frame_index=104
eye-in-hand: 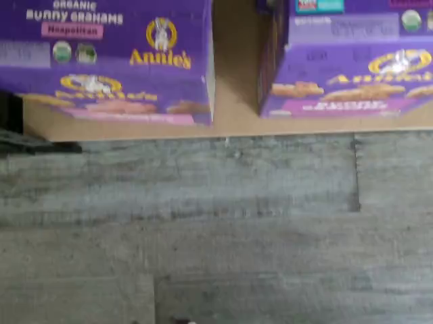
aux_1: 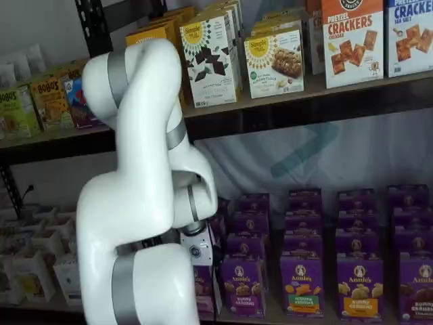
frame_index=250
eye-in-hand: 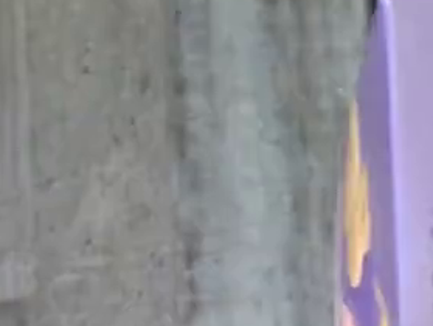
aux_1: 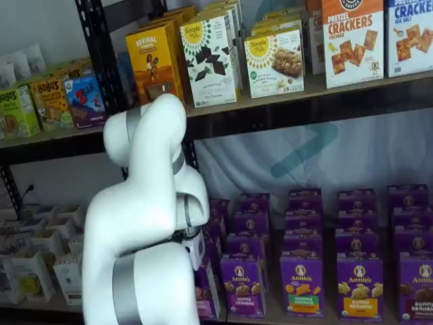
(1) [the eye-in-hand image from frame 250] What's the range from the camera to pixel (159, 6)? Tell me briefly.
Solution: Estimated at 39.7 centimetres.
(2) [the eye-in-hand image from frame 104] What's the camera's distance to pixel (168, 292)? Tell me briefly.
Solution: Its depth is about 46.8 centimetres.
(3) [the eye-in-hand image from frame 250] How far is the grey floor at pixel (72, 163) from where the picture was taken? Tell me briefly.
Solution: Roughly 39.3 centimetres.
